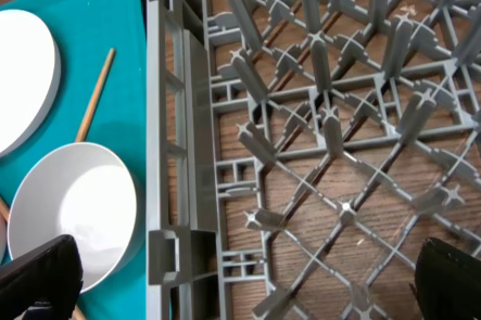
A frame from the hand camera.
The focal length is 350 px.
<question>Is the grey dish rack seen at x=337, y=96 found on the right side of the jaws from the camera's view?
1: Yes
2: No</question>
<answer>1</answer>
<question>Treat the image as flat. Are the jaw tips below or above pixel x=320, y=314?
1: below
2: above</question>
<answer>2</answer>
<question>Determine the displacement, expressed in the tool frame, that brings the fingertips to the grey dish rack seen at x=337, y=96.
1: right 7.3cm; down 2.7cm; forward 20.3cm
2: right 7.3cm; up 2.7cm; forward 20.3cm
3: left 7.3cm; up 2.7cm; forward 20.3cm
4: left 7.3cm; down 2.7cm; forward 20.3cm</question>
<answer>1</answer>
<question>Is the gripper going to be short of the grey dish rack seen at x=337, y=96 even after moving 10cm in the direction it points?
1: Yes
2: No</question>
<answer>1</answer>
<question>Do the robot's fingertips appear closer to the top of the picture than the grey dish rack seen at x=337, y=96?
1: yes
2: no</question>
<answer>2</answer>
